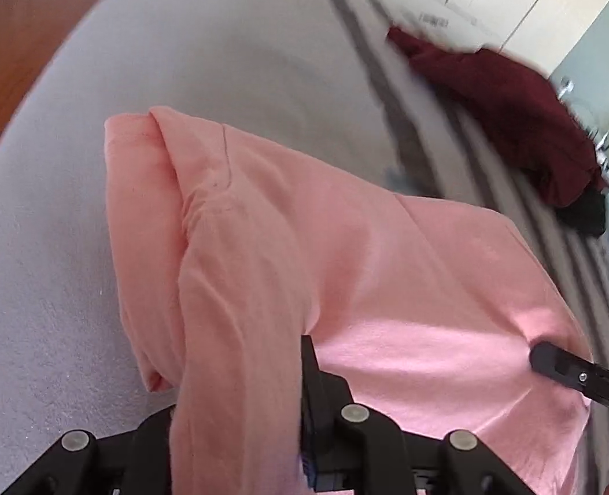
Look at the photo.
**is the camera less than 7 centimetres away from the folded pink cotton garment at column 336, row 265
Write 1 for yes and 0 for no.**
0

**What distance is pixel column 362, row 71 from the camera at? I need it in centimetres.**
Looks like 26.4 centimetres.

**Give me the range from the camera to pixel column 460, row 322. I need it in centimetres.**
That's 15.5 centimetres.

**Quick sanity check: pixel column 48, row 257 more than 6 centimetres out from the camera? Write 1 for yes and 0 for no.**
1

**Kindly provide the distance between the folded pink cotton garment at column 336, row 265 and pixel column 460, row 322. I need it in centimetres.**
Approximately 6.9 centimetres.

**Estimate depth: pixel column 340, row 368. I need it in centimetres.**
12.4 centimetres, roughly.

